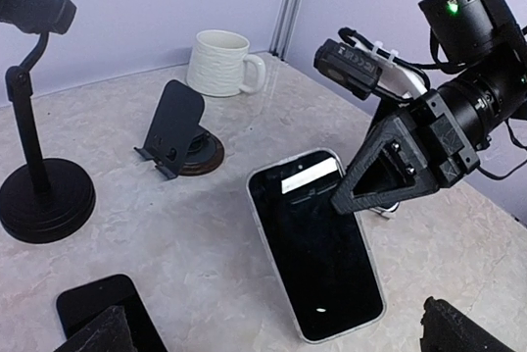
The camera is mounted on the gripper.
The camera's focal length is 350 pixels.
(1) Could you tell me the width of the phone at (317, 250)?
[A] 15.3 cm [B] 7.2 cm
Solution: [B]
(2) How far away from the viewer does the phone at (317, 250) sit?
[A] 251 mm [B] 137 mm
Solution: [A]
